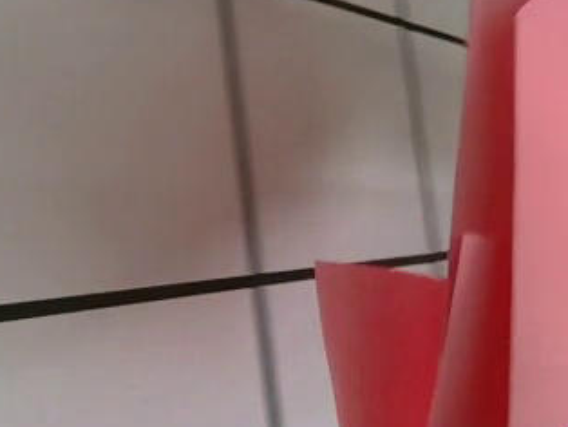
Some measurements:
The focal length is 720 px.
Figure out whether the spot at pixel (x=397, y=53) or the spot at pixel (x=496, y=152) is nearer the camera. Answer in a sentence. That's the spot at pixel (x=496, y=152).
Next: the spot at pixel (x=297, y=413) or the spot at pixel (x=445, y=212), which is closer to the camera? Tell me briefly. Looks like the spot at pixel (x=297, y=413).
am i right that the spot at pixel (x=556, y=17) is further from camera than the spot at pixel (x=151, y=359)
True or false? False
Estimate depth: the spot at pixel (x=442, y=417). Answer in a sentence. The depth is 0.115 metres.
